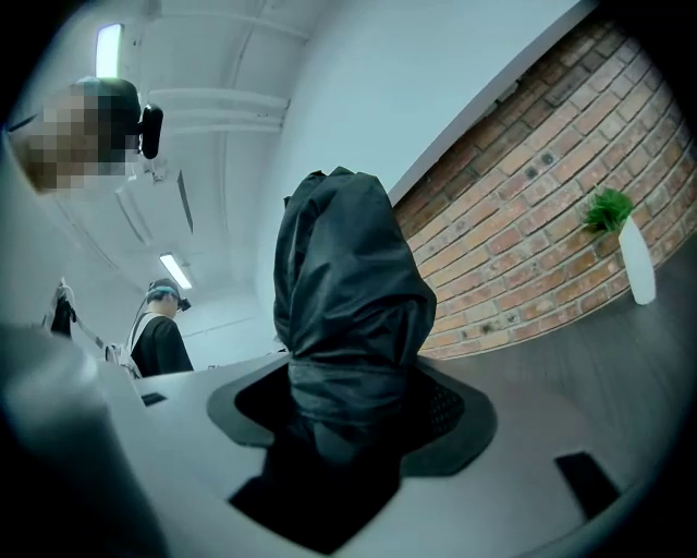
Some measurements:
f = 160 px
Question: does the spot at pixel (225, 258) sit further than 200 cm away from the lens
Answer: yes

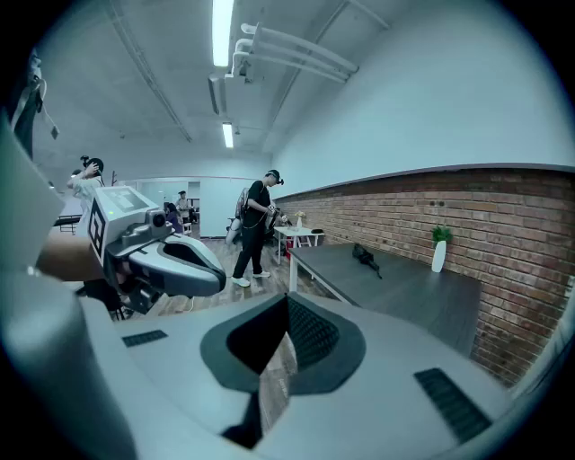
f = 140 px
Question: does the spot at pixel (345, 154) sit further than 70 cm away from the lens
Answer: yes

